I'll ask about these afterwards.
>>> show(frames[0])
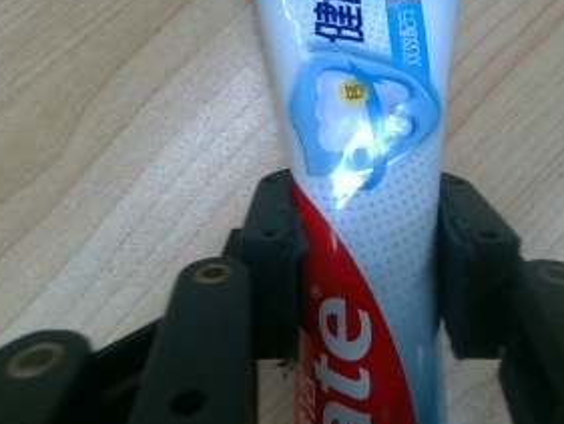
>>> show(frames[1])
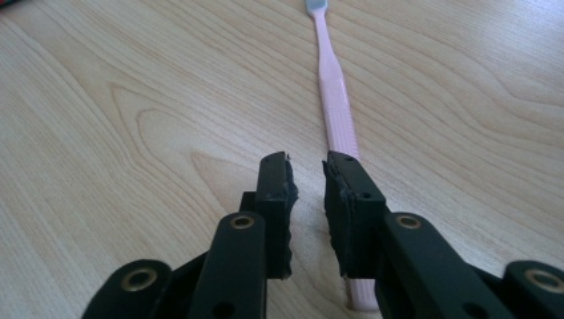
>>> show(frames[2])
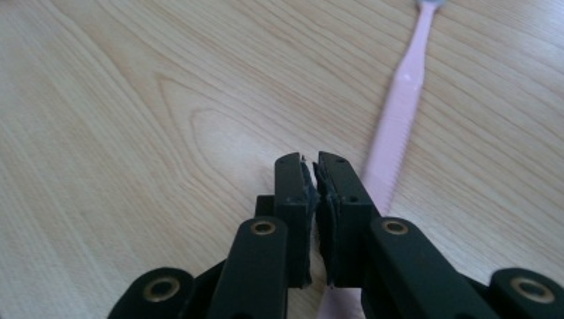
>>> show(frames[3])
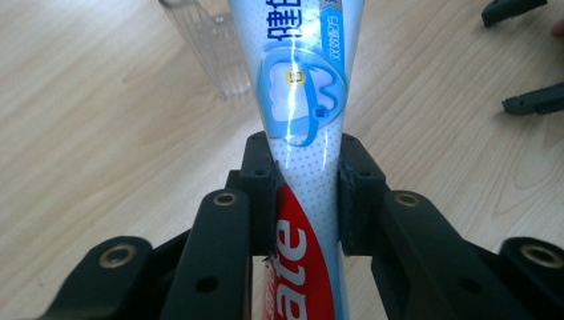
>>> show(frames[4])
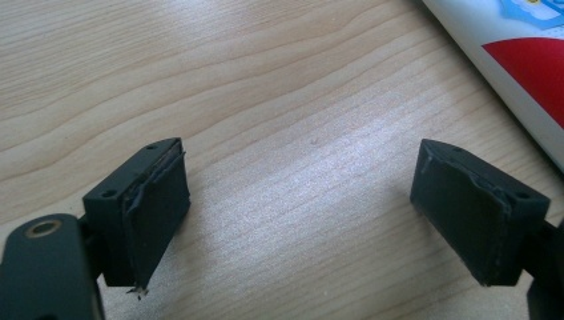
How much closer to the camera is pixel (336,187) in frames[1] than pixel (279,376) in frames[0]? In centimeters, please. 2.1
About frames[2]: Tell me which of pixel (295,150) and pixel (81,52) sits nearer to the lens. pixel (295,150)
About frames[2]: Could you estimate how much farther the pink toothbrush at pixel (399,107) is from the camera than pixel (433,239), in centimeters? 2.4
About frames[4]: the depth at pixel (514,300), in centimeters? 9.1
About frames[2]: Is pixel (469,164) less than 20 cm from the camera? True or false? True.
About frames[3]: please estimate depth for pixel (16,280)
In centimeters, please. 20.5
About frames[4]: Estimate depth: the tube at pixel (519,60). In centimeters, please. 10.5
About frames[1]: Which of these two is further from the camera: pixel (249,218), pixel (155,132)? pixel (155,132)
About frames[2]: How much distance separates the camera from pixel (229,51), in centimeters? 15.3
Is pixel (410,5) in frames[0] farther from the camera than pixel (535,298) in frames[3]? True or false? True.
